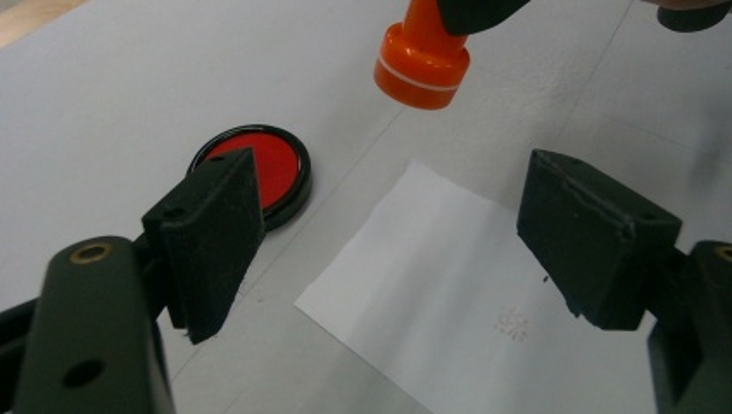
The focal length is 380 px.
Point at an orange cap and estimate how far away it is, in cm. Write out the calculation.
Position in the image: (423, 62)
Opposite edges: (386, 36), (463, 71)
Size in the image = √((463 - 386)² + (71 - 36)²) = 85 px
Actual size ≈ 2.4 cm
Depth = focal length × actual size / size in the image = 380 × 2.4 / 85 = 10.7 cm
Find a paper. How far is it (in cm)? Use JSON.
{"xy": [434, 295], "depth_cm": 17.9}
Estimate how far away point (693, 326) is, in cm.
5.5
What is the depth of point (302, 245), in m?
0.195
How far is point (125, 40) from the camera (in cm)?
29.2
